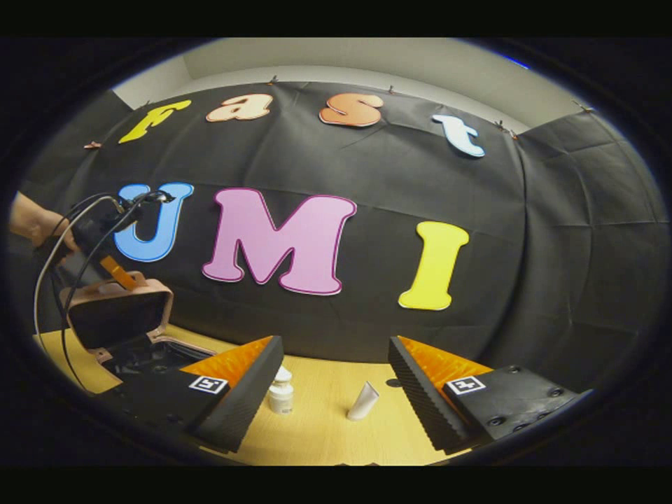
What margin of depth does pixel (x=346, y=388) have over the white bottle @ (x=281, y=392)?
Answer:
17.5 centimetres
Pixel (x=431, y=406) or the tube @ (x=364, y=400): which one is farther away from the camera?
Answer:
the tube @ (x=364, y=400)
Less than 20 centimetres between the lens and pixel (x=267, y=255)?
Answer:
no
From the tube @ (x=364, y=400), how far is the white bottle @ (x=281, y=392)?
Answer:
16.1 centimetres
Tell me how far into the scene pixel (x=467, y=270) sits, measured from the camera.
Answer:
55.7 centimetres
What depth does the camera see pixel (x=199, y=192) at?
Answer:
48.8 centimetres
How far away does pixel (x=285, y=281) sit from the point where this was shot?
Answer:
52.5 centimetres
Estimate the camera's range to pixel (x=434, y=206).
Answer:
53.6 centimetres
